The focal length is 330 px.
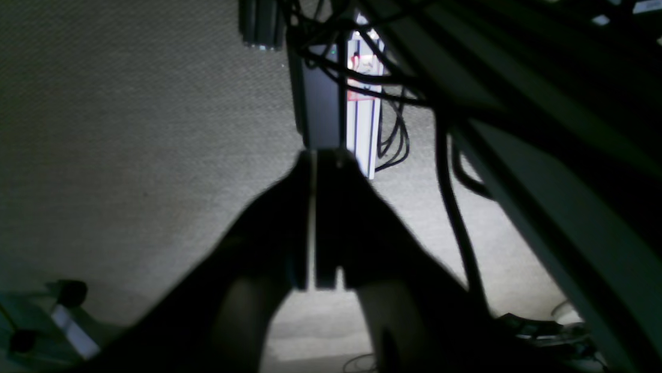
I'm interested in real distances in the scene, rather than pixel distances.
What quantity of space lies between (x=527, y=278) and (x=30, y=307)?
1.617 m

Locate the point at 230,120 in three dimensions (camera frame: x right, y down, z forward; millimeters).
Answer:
(-194, -126, 631)

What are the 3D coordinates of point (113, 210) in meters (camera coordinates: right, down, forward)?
(-0.509, 0.057, 0.752)

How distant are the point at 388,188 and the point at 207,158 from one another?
1.369 ft

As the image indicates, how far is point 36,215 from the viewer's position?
2.422 ft

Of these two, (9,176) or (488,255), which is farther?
(488,255)

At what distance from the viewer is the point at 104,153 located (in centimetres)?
65.1

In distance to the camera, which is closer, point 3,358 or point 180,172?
point 180,172

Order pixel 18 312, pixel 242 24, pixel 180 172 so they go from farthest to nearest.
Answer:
pixel 18 312, pixel 180 172, pixel 242 24

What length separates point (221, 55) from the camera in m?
0.556

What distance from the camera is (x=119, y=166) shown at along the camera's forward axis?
2.206 ft

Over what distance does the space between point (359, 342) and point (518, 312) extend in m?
0.646

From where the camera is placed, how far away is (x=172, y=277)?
940 millimetres

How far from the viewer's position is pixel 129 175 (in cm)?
69.0

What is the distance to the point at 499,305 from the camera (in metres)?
1.221

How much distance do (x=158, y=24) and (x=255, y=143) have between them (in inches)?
10.05

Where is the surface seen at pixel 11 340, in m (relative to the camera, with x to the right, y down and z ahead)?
(-1.078, 0.517, 1.040)

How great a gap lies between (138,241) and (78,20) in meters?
0.524

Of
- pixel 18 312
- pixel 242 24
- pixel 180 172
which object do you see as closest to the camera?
pixel 242 24

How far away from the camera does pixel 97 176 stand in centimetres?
68.5

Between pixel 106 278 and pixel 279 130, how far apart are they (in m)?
0.710

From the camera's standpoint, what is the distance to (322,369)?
1460 millimetres

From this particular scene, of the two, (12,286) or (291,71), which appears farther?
(12,286)
